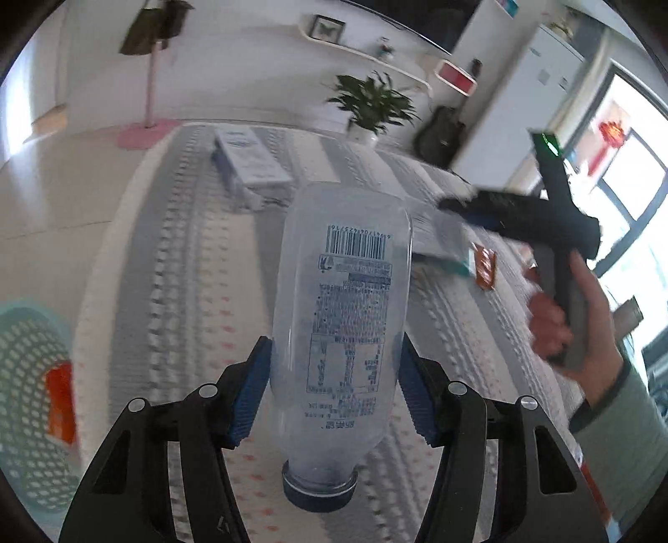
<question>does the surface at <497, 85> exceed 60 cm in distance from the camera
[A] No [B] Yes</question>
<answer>B</answer>
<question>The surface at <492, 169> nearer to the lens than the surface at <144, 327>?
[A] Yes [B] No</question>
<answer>B</answer>
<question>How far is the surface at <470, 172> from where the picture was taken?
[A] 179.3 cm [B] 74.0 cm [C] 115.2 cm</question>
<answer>A</answer>
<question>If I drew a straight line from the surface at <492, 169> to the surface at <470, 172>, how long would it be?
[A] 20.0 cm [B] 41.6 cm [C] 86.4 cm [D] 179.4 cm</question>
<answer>A</answer>
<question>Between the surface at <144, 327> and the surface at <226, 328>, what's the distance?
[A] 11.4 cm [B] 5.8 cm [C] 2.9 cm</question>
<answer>B</answer>
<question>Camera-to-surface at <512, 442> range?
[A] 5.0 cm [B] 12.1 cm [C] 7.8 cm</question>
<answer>A</answer>
